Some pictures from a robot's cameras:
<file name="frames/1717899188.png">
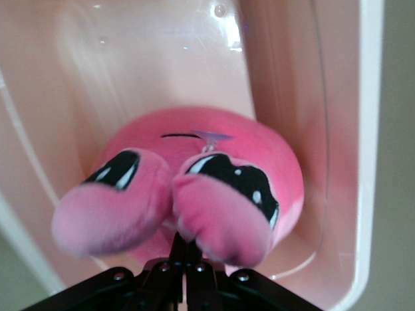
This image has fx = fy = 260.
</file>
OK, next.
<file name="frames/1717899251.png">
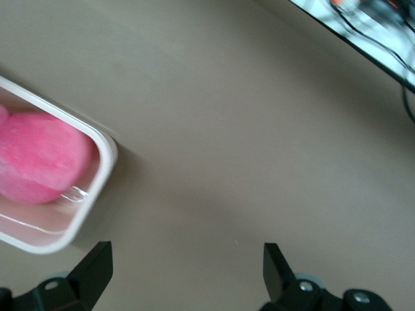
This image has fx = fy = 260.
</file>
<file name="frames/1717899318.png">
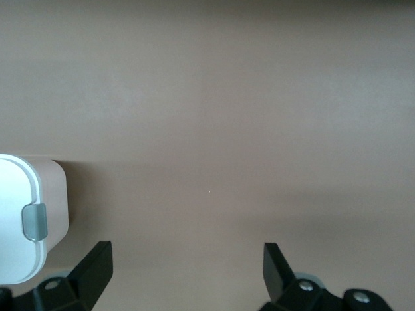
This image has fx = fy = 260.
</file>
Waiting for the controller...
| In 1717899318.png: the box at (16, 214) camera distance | 44.5 centimetres |
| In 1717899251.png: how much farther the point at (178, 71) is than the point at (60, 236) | 10.4 centimetres |
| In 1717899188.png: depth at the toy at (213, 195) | 12.3 centimetres |
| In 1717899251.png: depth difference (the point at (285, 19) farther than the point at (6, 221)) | 8.5 centimetres |
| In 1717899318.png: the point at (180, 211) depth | 59.9 centimetres |
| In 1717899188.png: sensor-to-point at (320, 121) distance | 19.6 centimetres |
